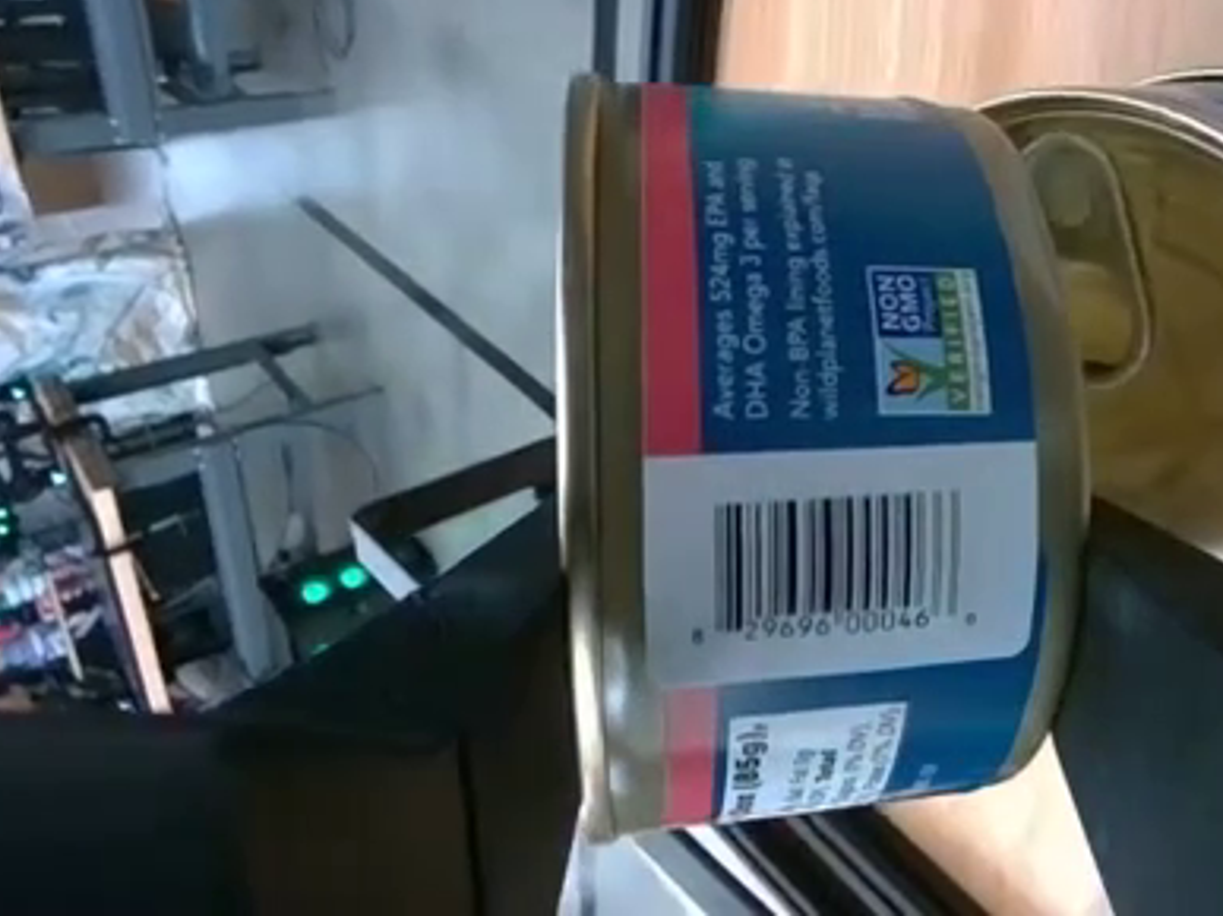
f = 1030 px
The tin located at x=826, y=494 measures 4 centimeters across.
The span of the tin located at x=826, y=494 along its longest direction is 7 centimeters.
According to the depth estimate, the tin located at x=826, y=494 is 8 centimeters from the camera.
